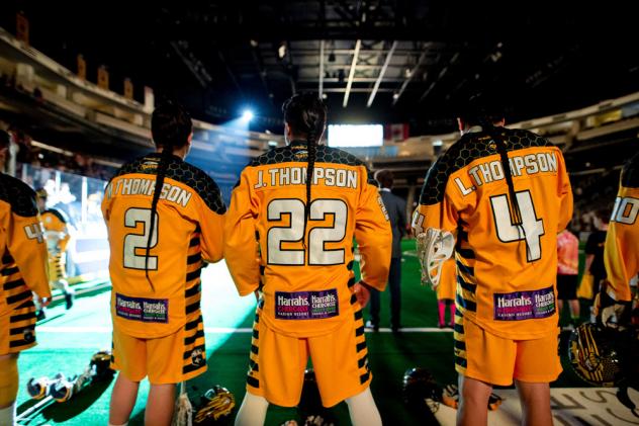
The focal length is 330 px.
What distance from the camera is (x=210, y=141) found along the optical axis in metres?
26.1

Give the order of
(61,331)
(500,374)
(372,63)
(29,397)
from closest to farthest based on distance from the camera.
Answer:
(500,374)
(29,397)
(61,331)
(372,63)

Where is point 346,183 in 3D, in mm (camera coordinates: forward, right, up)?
(1739, 142, 156)

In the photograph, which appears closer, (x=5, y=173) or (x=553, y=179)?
(x=553, y=179)

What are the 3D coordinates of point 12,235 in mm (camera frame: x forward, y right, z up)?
(2072, -1941, -141)

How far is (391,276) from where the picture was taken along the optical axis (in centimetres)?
439

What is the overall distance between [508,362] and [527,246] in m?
0.58

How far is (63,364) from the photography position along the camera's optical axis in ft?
11.6

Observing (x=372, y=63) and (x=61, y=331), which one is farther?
(x=372, y=63)

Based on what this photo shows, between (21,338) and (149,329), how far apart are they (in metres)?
1.00

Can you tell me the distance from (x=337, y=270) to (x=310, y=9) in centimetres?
1432

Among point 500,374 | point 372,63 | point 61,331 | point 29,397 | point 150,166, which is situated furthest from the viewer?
point 372,63

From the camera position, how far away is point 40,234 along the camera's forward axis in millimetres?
2203

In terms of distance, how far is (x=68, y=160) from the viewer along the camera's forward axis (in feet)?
45.8

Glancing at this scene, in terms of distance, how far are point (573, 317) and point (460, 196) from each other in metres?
4.27

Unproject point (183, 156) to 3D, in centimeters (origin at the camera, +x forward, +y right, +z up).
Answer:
(211, -87, 36)

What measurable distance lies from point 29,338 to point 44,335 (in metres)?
3.09

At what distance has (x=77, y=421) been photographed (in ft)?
8.36

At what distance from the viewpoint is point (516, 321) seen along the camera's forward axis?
5.34 ft

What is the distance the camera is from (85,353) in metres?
3.87

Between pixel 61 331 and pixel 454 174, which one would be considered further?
pixel 61 331

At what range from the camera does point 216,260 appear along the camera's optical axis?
6.86ft

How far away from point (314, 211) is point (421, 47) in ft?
57.8
